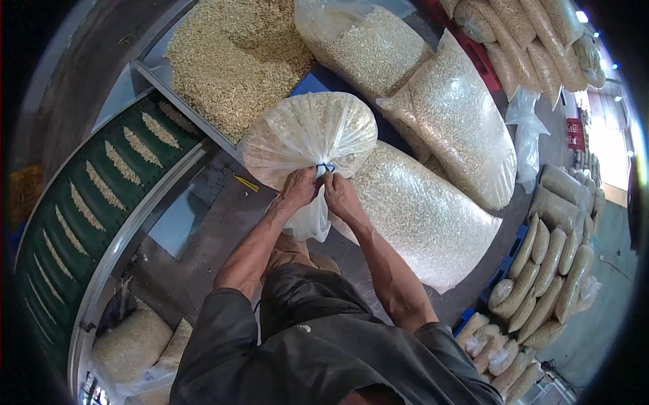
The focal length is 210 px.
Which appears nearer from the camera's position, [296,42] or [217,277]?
[217,277]

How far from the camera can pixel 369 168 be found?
77.4 centimetres

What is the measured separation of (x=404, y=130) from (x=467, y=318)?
2.478 metres

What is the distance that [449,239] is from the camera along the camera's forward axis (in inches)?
31.19

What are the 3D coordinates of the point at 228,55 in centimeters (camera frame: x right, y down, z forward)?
(-68.3, -103.7, 106.4)

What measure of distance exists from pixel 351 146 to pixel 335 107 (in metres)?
0.124

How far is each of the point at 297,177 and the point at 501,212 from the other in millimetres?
2269

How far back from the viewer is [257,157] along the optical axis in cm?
62.4

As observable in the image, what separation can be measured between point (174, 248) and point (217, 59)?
53.33 inches

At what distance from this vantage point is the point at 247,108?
1007 millimetres

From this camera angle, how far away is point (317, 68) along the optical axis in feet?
3.082

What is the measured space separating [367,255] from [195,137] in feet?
4.521

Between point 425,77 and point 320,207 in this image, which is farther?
point 425,77

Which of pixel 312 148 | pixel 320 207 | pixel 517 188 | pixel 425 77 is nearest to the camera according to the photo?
pixel 312 148

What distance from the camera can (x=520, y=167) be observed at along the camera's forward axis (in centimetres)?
152.2

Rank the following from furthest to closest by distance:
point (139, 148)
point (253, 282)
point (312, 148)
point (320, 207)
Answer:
point (139, 148) > point (320, 207) > point (312, 148) > point (253, 282)

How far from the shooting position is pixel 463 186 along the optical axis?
0.898 m

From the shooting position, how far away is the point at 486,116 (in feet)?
2.275

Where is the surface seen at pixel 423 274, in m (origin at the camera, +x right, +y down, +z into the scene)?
(0.470, 0.346, 0.894)

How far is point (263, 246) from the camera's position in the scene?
401 mm

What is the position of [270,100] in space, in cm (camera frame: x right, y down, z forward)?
(-30.6, -56.3, 101.5)

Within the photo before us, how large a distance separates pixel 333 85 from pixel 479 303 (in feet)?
9.129

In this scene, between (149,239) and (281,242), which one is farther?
(149,239)
